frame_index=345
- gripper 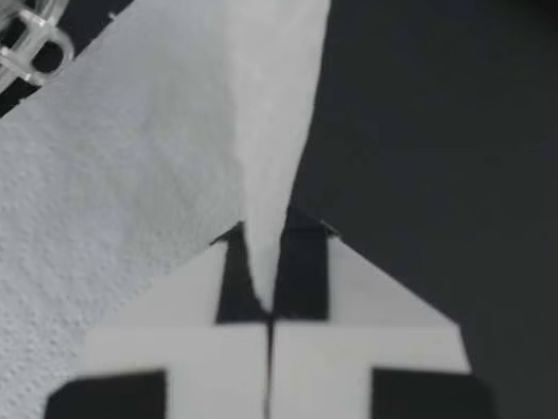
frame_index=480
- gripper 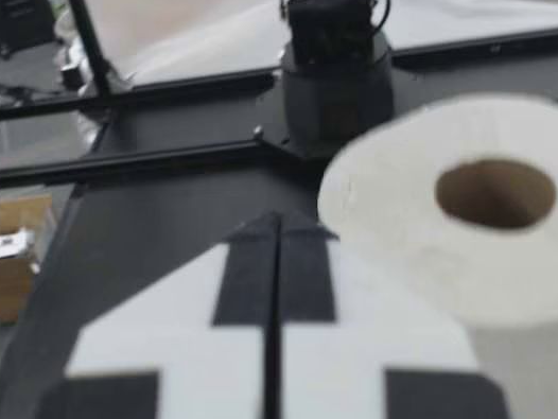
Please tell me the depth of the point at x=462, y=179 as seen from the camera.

about 291 mm

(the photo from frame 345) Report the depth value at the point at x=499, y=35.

about 261 mm

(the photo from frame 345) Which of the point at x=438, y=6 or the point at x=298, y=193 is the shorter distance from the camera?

the point at x=298, y=193

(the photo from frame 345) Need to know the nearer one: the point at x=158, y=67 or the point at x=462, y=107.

the point at x=158, y=67

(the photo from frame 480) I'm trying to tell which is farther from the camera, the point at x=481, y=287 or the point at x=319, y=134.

the point at x=319, y=134

